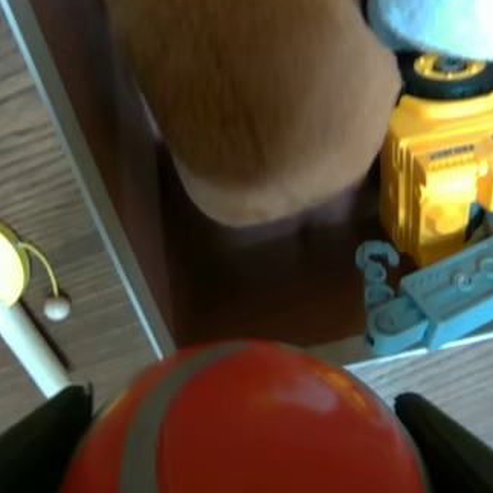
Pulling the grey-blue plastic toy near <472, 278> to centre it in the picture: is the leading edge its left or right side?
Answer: Left.
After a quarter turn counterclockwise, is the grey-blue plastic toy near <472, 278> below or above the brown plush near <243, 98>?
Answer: Above.
